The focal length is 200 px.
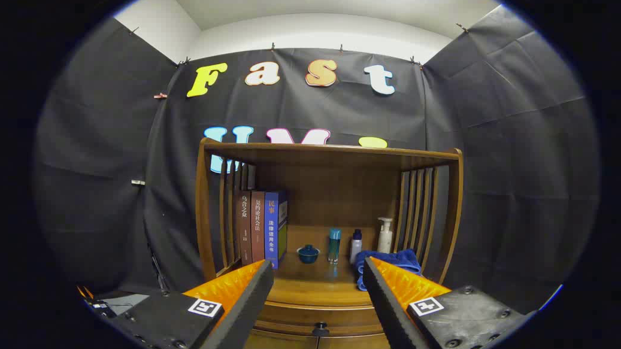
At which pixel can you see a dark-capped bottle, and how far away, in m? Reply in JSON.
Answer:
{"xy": [356, 246], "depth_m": 0.585}

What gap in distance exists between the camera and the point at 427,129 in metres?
1.16

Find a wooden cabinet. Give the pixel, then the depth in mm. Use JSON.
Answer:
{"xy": [326, 291], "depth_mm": 405}

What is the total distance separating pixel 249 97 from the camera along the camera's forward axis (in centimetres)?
120.4

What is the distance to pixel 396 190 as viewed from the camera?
69.4 cm

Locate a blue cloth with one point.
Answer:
[389,260]

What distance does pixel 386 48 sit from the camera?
1268 mm

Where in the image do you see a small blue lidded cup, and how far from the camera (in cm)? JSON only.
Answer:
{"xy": [308, 253], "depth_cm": 59.6}

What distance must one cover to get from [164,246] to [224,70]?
1.58 m

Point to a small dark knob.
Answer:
(321, 330)

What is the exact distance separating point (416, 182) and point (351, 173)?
9.49 inches

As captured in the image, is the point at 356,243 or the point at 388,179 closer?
the point at 356,243

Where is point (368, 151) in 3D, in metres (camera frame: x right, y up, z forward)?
(0.116, 0.054, 0.378)

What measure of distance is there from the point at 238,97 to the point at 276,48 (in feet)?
1.96

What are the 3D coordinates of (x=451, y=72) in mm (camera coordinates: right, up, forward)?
(990, 852, 927)

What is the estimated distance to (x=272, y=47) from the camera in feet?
4.13

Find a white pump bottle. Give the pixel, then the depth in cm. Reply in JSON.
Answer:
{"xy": [385, 235], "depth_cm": 58.0}

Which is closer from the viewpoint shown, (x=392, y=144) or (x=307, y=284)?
(x=307, y=284)

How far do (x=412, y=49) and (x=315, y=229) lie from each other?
189.2 cm

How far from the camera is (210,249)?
367mm

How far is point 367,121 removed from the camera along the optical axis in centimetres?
116.9

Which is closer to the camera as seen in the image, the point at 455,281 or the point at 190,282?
the point at 455,281

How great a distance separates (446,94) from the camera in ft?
3.30
